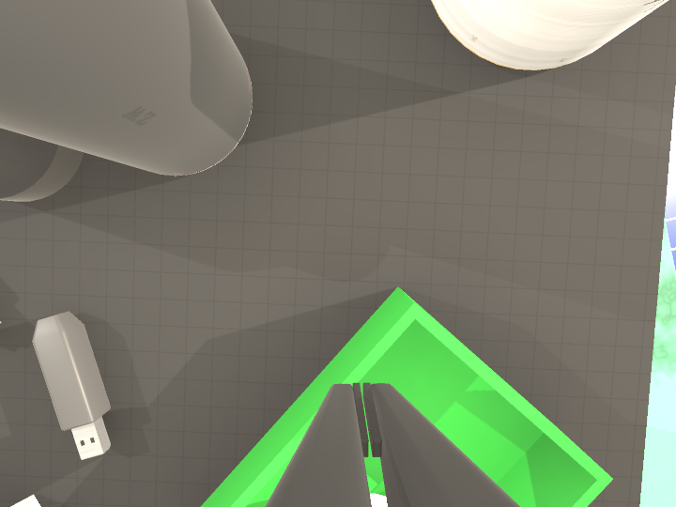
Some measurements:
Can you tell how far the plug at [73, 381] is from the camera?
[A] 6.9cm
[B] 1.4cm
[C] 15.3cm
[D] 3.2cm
[C]
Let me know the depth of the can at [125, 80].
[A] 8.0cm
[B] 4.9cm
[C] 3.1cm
[A]
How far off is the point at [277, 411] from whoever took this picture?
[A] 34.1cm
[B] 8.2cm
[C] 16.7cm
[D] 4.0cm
[C]
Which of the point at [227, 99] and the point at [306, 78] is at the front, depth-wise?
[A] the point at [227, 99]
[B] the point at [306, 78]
[A]
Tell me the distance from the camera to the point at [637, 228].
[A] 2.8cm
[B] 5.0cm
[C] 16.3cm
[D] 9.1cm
[C]
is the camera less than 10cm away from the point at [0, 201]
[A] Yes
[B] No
[B]
